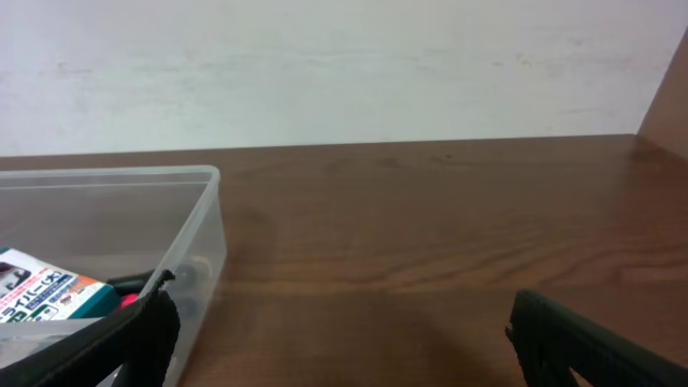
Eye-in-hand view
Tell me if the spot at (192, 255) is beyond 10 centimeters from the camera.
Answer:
Yes
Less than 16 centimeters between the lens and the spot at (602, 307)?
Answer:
No
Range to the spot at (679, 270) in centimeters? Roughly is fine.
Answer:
Depth: 33 centimeters.
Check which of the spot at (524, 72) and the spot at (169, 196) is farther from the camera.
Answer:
The spot at (524, 72) lies farther out.
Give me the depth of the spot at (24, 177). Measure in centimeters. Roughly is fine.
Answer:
Somewhere near 33 centimeters.
